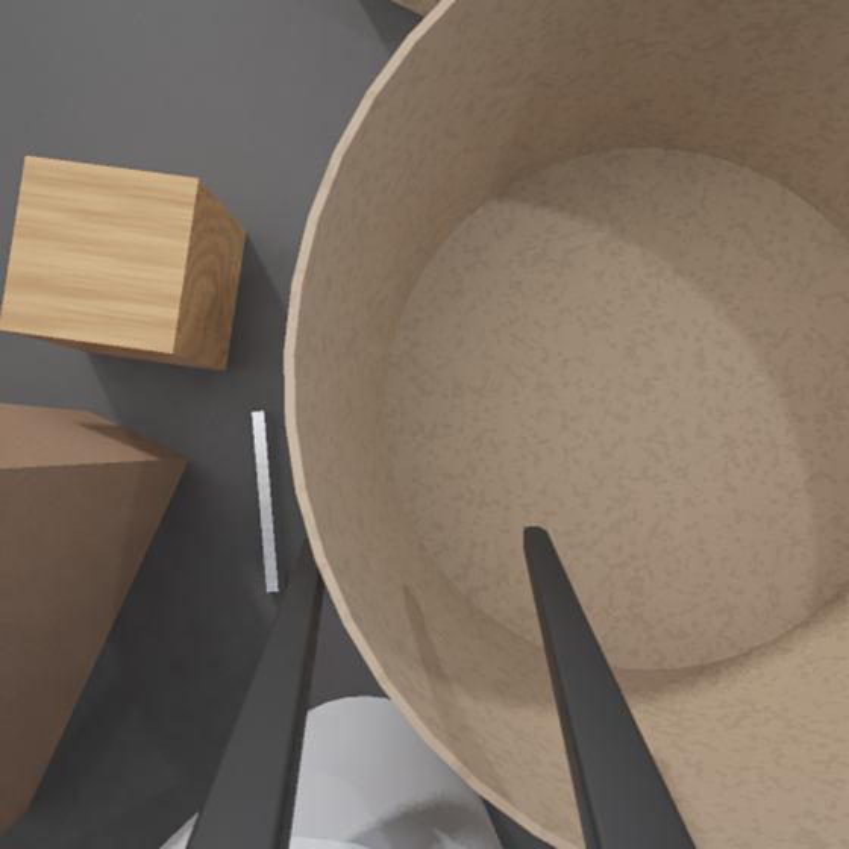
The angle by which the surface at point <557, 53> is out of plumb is 3 deg.
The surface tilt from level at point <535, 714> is 86 deg.
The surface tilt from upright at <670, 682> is 8 deg.
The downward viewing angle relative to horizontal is 88 deg.
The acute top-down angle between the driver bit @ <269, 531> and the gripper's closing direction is 87 deg.
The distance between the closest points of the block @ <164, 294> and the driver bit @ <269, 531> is 0.6 in.
